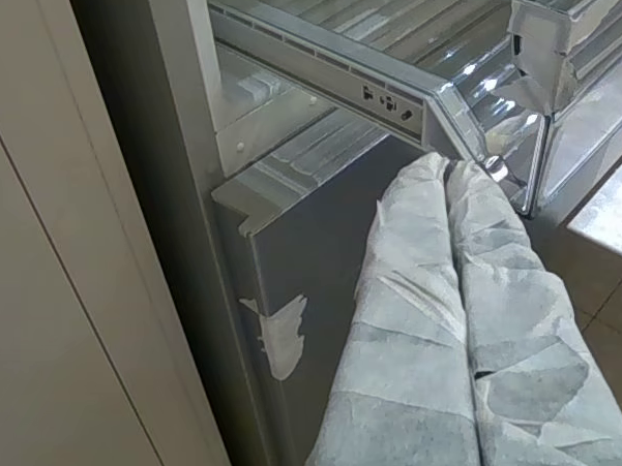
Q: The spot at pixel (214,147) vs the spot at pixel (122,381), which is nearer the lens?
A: the spot at pixel (214,147)
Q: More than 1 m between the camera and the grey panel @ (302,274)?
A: no
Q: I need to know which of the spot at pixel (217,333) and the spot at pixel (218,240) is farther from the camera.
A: the spot at pixel (217,333)
